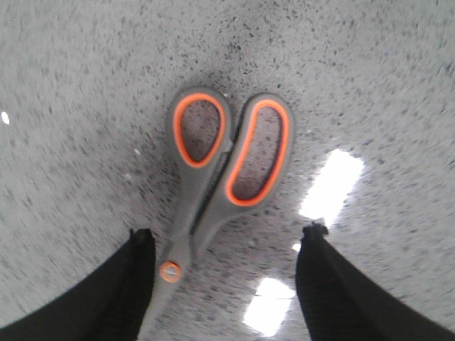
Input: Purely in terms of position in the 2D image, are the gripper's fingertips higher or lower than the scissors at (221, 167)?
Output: lower
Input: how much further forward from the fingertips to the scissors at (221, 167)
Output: 3.9 inches
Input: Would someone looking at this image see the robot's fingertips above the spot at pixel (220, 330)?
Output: yes
